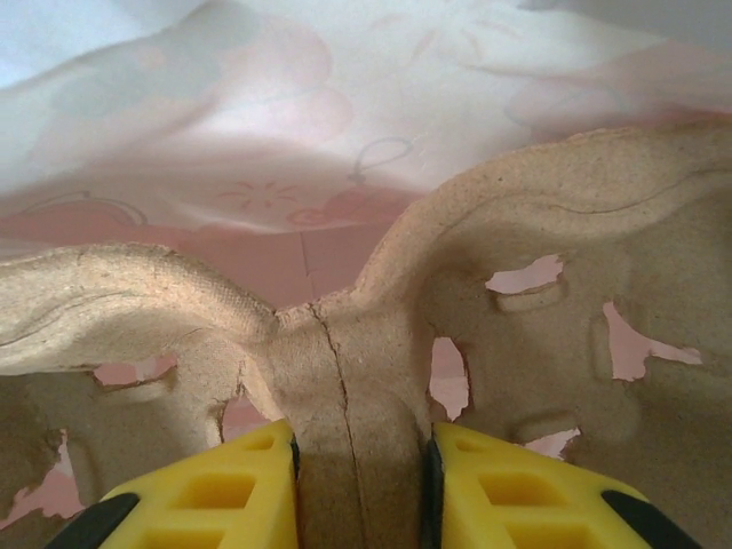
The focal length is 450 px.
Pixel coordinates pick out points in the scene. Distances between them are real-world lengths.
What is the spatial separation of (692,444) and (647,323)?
0.031m

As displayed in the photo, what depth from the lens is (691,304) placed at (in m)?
0.108

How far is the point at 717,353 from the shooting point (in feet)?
0.355

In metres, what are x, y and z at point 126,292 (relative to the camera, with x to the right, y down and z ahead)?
(-0.040, 0.003, 0.076)

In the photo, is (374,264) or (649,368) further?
(649,368)

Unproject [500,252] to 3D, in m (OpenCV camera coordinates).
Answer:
(0.031, -0.005, 0.100)

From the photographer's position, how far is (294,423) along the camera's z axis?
0.077 metres

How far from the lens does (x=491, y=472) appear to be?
2.72 inches

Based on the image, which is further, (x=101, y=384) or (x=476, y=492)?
(x=101, y=384)

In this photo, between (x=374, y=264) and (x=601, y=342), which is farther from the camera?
(x=601, y=342)

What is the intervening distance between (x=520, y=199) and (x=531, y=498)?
5.1 cm

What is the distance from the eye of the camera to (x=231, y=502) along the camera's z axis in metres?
0.071

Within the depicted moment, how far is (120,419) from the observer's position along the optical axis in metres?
0.108

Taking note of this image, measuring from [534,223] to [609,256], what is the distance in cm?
3.4

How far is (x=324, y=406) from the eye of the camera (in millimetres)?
77

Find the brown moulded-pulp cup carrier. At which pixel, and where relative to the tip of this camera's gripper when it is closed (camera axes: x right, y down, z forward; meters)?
(342, 379), offset (-0.005, -0.017, -0.015)

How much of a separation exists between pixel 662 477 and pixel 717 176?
0.074 meters

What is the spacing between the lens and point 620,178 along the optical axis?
0.083 meters
